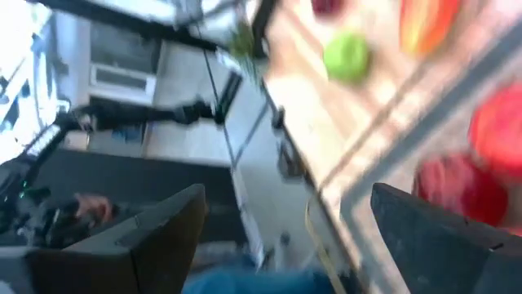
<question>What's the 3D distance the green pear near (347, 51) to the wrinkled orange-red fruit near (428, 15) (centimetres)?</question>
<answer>about 11.4 cm</answer>
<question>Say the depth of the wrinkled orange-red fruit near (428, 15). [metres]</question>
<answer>about 0.290 m</answer>
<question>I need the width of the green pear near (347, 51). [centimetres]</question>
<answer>about 6.7 cm</answer>
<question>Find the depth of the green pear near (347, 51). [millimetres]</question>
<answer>about 387 mm</answer>
